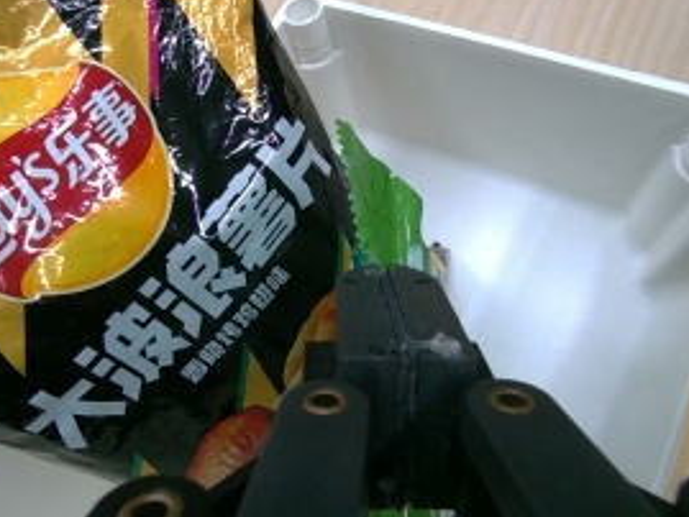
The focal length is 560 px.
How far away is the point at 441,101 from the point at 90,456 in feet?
0.66

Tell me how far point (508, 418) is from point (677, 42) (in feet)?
1.00

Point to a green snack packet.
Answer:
[377, 221]

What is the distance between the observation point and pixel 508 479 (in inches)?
2.37

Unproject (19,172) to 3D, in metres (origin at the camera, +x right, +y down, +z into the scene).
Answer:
(-0.075, -0.020, 0.126)

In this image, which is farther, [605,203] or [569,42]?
[569,42]

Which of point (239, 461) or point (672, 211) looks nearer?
point (239, 461)

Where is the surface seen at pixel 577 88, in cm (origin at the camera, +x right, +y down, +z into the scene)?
(8.8, -6.4, 21.2)

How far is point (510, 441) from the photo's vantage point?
6.5 cm

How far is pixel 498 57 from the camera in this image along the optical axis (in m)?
0.22

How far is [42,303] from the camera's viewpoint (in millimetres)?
129

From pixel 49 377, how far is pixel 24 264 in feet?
0.10

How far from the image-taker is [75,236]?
0.427 feet

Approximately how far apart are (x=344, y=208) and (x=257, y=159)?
0.03m

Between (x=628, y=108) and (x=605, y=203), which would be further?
(x=605, y=203)

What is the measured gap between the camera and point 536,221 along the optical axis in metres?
0.27

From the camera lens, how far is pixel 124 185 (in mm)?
135

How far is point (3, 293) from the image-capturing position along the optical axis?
0.410 ft

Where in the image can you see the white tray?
[564,80]
